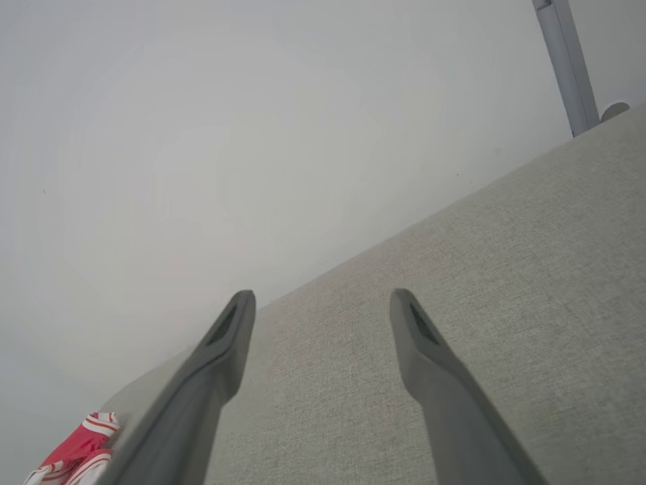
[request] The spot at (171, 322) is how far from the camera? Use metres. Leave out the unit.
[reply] 0.710
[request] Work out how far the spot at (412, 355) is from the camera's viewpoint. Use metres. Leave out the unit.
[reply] 0.087
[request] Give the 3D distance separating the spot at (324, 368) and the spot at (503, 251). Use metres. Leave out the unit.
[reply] 0.185
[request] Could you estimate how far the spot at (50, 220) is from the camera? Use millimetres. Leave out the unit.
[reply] 583
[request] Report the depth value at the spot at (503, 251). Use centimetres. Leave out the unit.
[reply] 28.4
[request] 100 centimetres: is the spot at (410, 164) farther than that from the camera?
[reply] no
